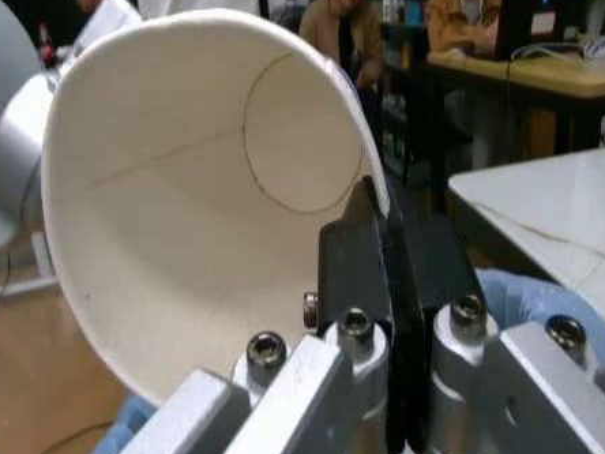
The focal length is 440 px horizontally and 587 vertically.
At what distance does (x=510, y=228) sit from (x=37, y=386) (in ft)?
6.042

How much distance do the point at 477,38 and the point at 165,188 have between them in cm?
191.0

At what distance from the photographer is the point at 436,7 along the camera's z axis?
6.569ft

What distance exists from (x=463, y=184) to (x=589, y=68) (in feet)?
3.059

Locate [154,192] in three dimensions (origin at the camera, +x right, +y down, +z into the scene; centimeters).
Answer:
(-5.2, -0.9, 15.8)

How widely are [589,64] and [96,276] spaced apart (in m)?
1.427

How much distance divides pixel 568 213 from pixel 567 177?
9.5cm

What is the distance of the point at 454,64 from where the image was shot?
1728mm

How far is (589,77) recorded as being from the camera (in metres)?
1.147

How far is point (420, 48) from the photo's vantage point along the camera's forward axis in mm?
2269

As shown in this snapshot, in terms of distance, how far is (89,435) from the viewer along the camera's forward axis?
4.922 feet

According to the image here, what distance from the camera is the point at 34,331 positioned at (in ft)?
6.791

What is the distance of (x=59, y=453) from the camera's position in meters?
1.462

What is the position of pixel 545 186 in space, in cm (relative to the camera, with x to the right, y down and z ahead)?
(30.0, -3.8, 52.4)

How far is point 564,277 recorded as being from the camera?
370mm

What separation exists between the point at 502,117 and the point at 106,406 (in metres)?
1.788

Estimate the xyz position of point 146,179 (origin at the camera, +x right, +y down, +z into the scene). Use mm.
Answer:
(-54, -13, 155)

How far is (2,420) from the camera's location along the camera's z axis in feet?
5.318
